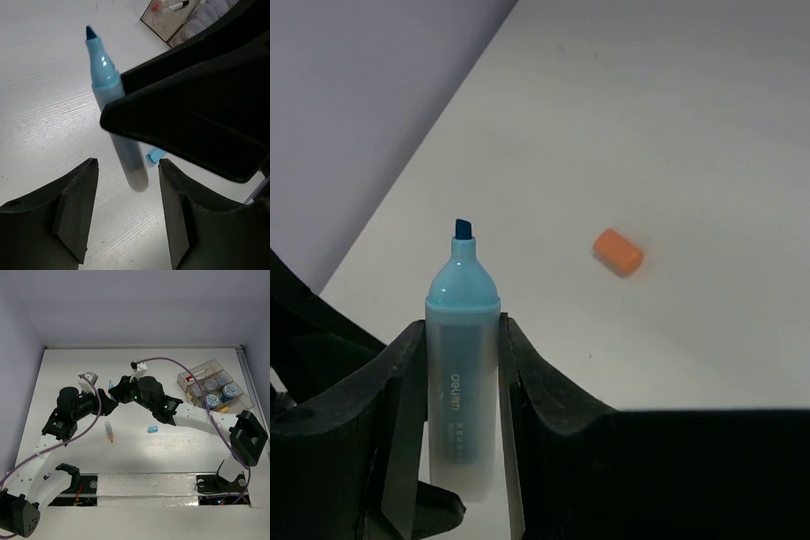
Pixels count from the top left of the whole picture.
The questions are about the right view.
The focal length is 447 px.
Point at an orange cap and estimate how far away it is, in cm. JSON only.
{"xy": [618, 252], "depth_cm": 36.3}
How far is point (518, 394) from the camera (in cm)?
8.7
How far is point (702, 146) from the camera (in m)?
0.375
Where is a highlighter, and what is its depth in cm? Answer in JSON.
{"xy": [460, 372], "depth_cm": 14.0}
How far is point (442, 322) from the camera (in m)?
0.135
